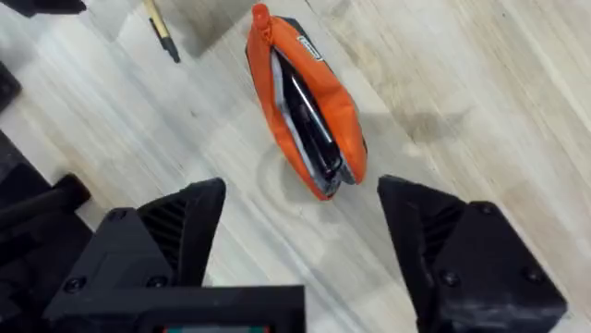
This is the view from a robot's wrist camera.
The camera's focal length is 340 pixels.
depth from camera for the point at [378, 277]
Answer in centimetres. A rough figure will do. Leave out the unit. 49
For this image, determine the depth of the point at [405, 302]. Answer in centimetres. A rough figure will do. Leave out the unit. 49
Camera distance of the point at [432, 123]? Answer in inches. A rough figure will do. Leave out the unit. 17
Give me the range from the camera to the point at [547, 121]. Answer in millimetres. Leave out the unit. 433
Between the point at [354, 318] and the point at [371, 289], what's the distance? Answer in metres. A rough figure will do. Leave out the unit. 0.05
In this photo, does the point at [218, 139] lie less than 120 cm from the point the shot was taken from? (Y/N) Y.
